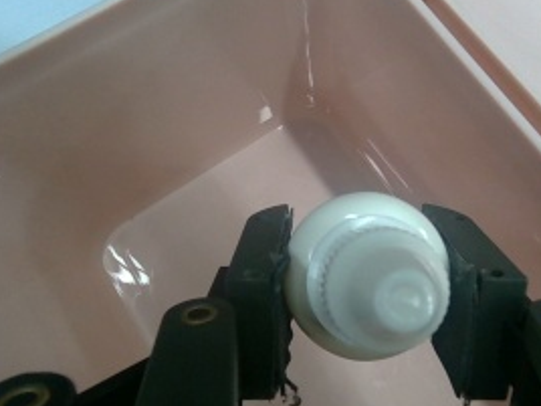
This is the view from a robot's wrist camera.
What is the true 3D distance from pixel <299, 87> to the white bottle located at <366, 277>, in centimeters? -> 17.0 centimeters
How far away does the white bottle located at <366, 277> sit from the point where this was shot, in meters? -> 0.072 meters
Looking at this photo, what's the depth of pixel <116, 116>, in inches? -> 6.9 inches
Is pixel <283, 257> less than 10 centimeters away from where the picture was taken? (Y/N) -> Y
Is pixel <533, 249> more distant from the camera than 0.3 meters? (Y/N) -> N
